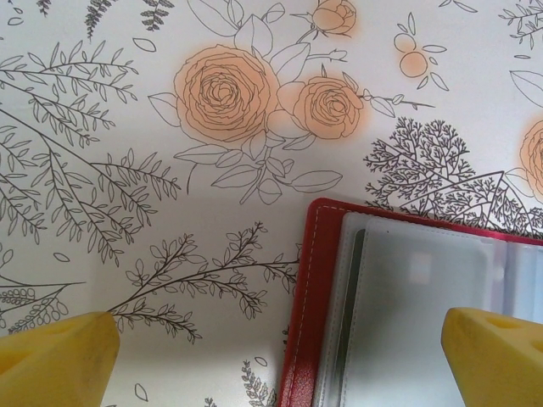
<question>How far into the scene is the spot at (509, 199), counting from the camera, in inches? Number only.</question>
<answer>5.5</answer>
<question>If I drew a straight line from the spot at (509, 199) to the red folding card holder at (300, 322), how long would it be, in inches? Number only.</question>
<answer>4.0</answer>
<question>How far does the spot at (63, 182) lie from the point of view of this shot, in inches? Number only.</question>
<answer>4.6</answer>
<question>How far away does the red folding card holder at (300, 322) sit from the point where this was shot, in inches? Number only.</question>
<answer>4.8</answer>
